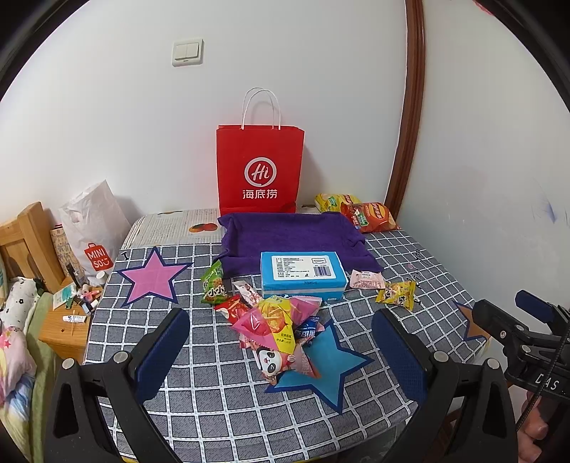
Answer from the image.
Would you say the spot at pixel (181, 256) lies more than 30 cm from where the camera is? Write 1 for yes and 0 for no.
1
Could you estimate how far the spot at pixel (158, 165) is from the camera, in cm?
56.4 cm
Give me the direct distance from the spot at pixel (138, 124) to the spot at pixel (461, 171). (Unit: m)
1.024 m
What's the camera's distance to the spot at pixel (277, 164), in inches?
21.5 in
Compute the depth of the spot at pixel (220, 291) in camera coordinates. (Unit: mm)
373 mm
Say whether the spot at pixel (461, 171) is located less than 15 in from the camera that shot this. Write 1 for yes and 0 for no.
0
